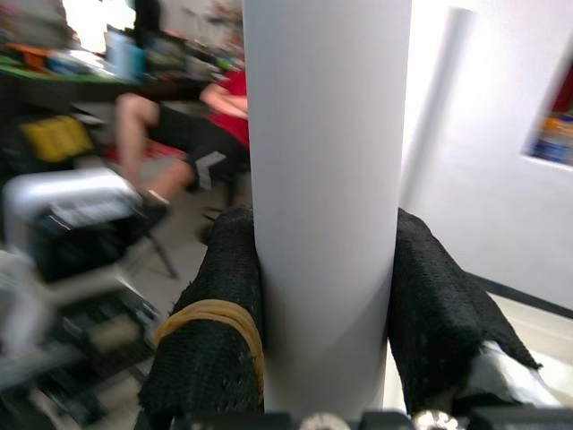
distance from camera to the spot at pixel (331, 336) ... 72 mm
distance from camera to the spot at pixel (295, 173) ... 63 mm
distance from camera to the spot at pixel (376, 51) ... 59 mm
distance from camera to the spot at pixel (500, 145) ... 870 mm
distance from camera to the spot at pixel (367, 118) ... 62 mm
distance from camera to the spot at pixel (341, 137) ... 61 mm
